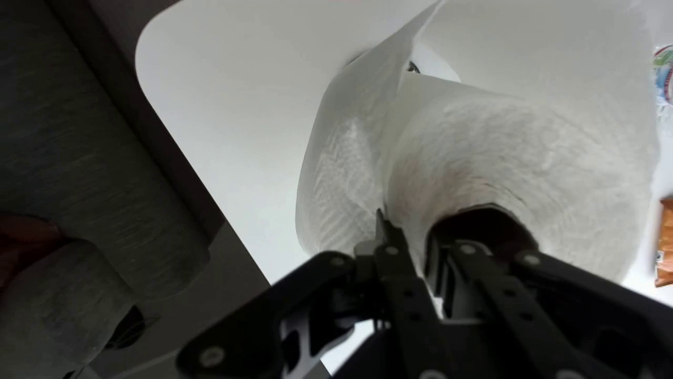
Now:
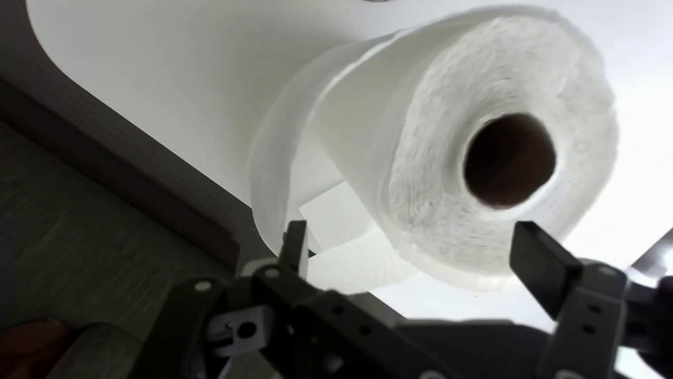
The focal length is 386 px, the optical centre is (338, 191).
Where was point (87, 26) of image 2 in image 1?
[172, 72]
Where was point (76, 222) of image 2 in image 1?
[103, 159]
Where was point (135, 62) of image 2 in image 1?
[193, 106]
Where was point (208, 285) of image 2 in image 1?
on the gripper
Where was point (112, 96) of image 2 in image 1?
[168, 120]
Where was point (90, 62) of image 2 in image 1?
[163, 94]
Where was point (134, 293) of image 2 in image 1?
[123, 231]
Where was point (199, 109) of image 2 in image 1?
[223, 150]
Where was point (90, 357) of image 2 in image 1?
[69, 266]
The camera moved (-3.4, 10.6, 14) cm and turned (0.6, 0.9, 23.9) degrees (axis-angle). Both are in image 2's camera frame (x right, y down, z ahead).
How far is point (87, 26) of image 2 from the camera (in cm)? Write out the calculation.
Same point in image 1: (172, 72)
Lens distortion: small
Without the rotation = (172, 72) rotated by (-0.6, -0.9, -23.9) degrees = (132, 154)
Parallax in y = 154 − 26 = 128 px
Pixels from centre = 154 − 191 = -37 px
Depth = (focal length × move down − pixels from centre × move ahead) ÷ parallax = (386 × 10.6 − (-37) × 14) ÷ 128 = (4091.6 − (-518)) ÷ 128 = 4609.6 ÷ 128 = 36.0 cm
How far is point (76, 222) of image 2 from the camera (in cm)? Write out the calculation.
Same point in image 1: (103, 159)
Lens distortion: small
Without the rotation = (103, 159) rotated by (-0.6, -0.9, -23.9) degrees = (103, 263)
Parallax in y = 263 − 222 = 41 px
Pixels from centre = 263 − 191 = 72 px
Depth = (focal length × move down − pixels from centre × move ahead) ÷ parallax = (386 × 10.6 − 72 × 14) ÷ 41 = (4091.6 − 1008) ÷ 41 = 3083.6 ÷ 41 = 75.2 cm
